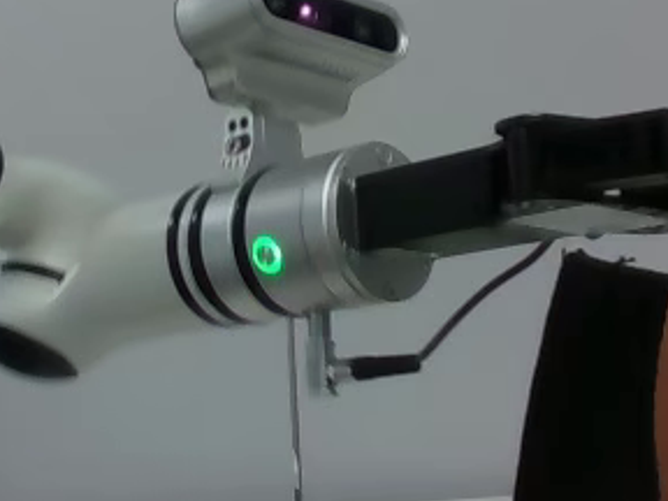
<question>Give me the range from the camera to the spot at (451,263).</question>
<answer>It's about 86.4 cm away.</answer>
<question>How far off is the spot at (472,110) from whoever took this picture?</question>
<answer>The camera is 85.6 cm from the spot at (472,110).</answer>
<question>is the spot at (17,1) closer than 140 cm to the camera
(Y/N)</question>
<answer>Y</answer>
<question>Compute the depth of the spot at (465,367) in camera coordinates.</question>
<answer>About 87.4 cm.</answer>
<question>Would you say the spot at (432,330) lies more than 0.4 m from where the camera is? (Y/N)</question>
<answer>Y</answer>
